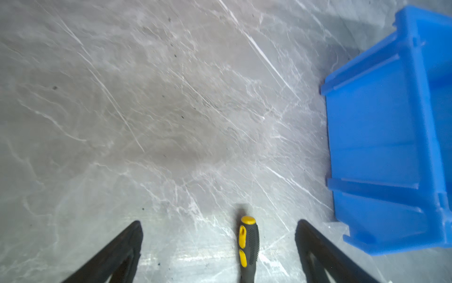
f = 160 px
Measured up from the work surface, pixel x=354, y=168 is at 4.0 centimetres.
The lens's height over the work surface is 21.3 centimetres.
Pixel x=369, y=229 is 5.4 centimetres above the work surface.
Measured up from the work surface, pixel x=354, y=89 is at 5.0 centimetres.
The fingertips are 11.4 centimetres off the work surface.
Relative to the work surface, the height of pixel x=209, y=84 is 0.0 centimetres.
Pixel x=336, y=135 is 1.7 centimetres above the work surface.
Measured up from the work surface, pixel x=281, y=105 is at 0.0 centimetres.
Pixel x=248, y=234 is 2.4 centimetres above the work surface.
